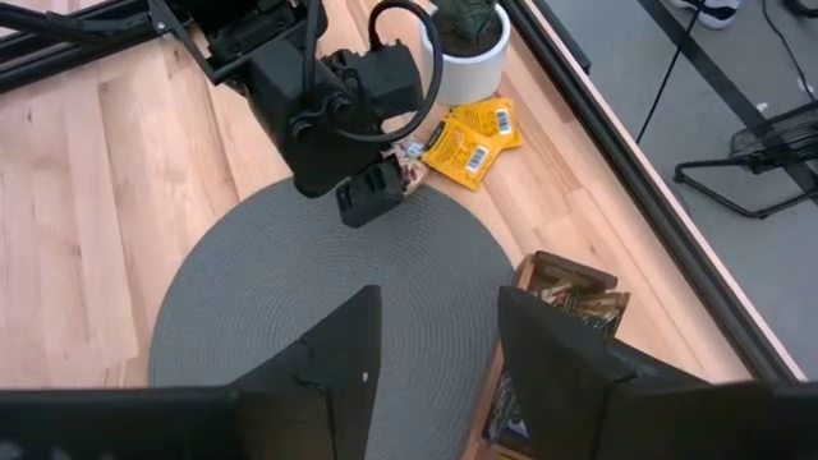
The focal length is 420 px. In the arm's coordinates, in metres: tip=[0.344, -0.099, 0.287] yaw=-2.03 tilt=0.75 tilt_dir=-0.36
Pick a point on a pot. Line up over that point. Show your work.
Pot: at (473, 74)
Where the gripper would land: (446, 372)
Offset right in the image ≈ 0.040 m
Offset up in the image ≈ 0.294 m
Image right, in the arm's axes = (cos(yaw), sin(yaw)) = (cos(-2.03), sin(-2.03)) = (-0.443, -0.896)
Image up, in the arm's axes = (-sin(yaw), cos(yaw)) = (0.896, -0.443)
Move = offset right × image right + offset up × image up = 0.040 × (-0.443, -0.896) + 0.294 × (0.896, -0.443) = (0.246, -0.166) m
Target = tip + move = (0.344, -0.099) + (0.246, -0.166) = (0.590, -0.265) m
Distance to move = √(0.246² + (-0.166)²) = 0.297 m
Lined up already (within 0.02 m)? 0.297 ≥ 0.02, so no
